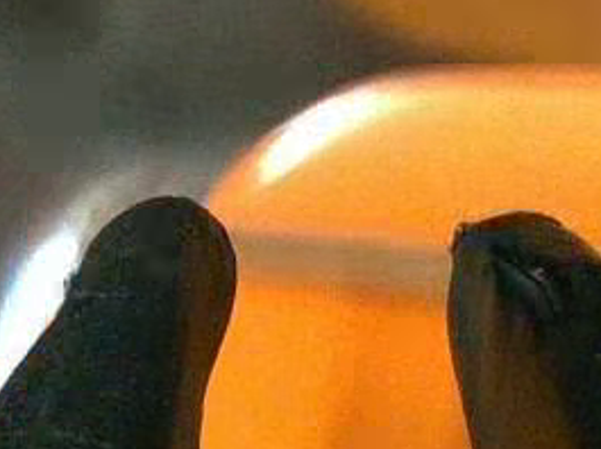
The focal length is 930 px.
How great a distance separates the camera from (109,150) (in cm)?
33.6

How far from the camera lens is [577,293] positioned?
3.13 inches

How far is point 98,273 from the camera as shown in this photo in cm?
8.1

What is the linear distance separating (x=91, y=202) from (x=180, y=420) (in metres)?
0.283

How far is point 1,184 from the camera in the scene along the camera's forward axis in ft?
1.090

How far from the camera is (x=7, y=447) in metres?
0.063

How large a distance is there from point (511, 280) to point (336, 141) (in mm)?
202

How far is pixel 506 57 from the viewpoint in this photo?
266 mm

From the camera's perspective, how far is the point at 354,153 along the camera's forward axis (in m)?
0.281

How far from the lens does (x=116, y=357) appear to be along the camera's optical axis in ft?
0.227

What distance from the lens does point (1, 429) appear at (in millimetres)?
65

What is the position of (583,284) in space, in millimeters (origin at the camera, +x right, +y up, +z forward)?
(24, -5, 80)

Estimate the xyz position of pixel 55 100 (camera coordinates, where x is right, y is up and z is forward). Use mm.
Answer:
(-88, 44, 321)

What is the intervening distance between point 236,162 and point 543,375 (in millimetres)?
248

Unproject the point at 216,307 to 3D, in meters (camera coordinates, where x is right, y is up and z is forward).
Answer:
(-0.008, -0.008, 0.090)
